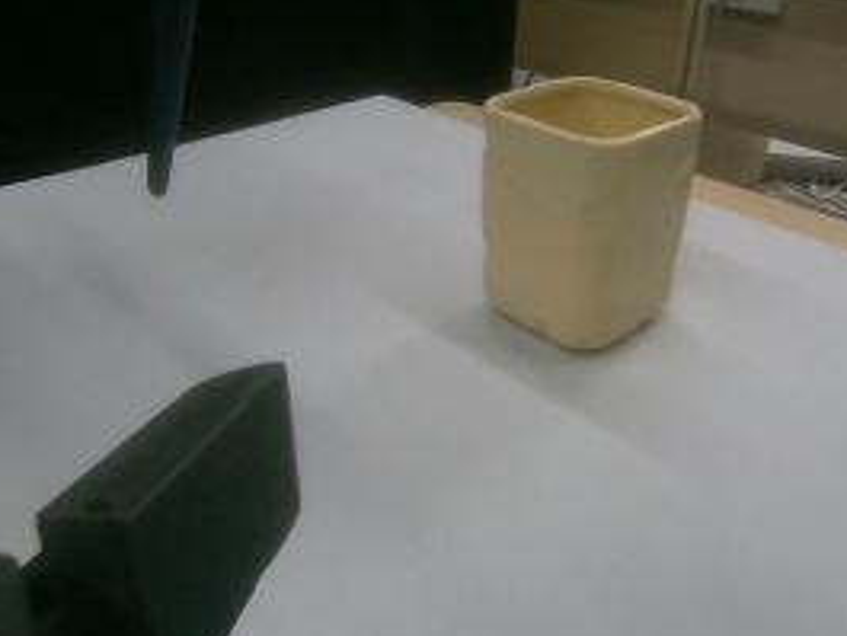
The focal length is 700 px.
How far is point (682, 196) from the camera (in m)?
0.330
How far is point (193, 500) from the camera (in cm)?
6.5
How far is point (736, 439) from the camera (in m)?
0.305
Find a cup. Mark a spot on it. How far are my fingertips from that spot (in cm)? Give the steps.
Where the fingertips would meet: at (575, 387), depth ~ 11.2 cm
Cup: at (592, 142), depth ~ 28.3 cm
Forward = object depth - fingertip depth = 28.3 - 11.2 = 17.1 cm
Right of the fingertips ~ 2.1 cm
Down from the fingertips ~ -9.0 cm
Distance = sqrt(forward**2 + right**2 + down**2) = sqrt(17.1**2 + 2.1**2 + (-9.0)**2) = 19.4 cm
